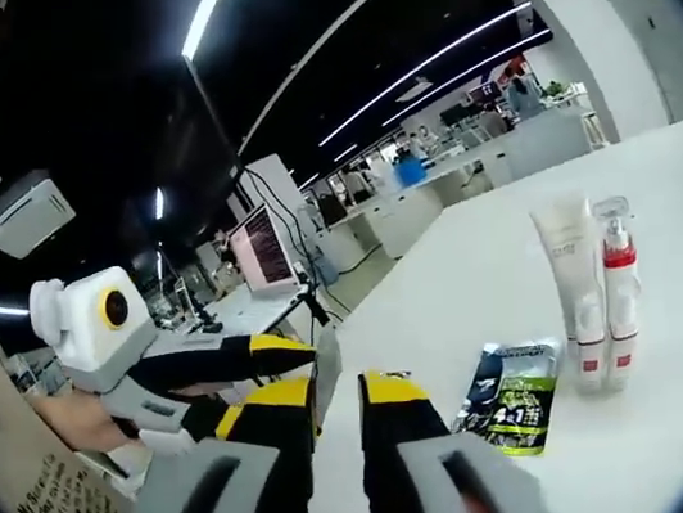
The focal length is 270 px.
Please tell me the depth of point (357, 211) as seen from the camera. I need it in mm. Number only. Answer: 3353
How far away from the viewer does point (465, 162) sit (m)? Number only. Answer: 2.249
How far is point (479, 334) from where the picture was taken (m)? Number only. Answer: 0.363
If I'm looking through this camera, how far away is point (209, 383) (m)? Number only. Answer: 0.168
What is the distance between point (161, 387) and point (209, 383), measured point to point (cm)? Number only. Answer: 3.9
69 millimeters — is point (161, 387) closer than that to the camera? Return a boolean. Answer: false
